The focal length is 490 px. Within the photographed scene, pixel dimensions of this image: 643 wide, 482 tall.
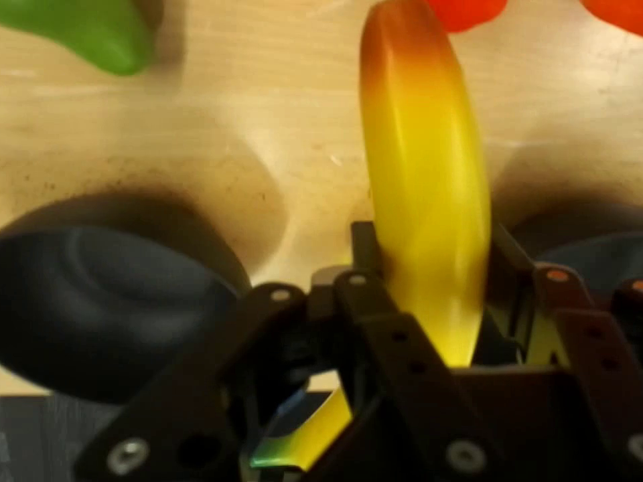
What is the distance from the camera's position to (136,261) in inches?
13.37

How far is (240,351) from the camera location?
100 millimetres

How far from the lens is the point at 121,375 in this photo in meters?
0.347

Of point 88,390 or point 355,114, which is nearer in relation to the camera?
point 355,114

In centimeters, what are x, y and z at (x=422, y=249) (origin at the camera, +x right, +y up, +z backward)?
(2.8, -0.2, -13.4)

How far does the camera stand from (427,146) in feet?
0.423

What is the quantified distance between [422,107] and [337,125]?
0.495ft

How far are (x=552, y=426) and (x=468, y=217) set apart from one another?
0.214 feet

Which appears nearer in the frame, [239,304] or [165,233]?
[239,304]

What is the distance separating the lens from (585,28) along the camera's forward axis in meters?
0.235

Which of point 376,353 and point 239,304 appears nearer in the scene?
point 376,353

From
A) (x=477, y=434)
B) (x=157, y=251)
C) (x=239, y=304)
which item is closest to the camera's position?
(x=477, y=434)

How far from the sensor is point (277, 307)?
0.115 meters

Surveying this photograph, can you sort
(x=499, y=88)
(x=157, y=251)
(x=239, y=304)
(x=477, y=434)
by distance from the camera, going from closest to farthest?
(x=477, y=434) → (x=239, y=304) → (x=499, y=88) → (x=157, y=251)

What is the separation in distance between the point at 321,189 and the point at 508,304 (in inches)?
7.23

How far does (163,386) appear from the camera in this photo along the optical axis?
0.296 ft

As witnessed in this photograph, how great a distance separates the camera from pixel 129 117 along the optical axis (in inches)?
11.21

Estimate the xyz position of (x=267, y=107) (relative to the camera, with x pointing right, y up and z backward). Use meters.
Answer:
(-0.029, 0.074, -0.274)

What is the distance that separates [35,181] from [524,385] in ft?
1.038

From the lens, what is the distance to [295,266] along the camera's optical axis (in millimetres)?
337

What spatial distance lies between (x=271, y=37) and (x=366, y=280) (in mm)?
173

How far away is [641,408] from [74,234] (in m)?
0.322

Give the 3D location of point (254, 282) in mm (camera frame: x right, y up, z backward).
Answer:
(-46, -29, -348)
